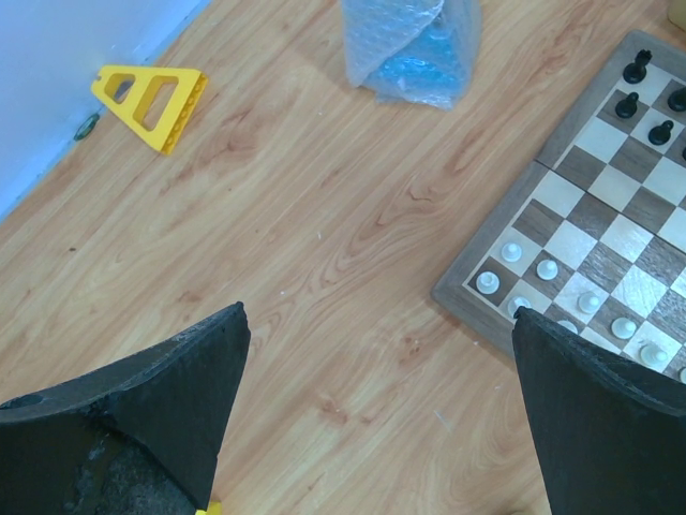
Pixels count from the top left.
(1) Guess how far the spot at pixel (182, 167) is from the lens. (in cm) Number only.
Solution: 50.6
(2) Guess how far the spot at pixel (459, 477) is from the lens. (in cm) Number only.
Solution: 36.9
(3) How far from the camera would you say the spot at pixel (250, 320) is in cm? Number only.
Solution: 45.0
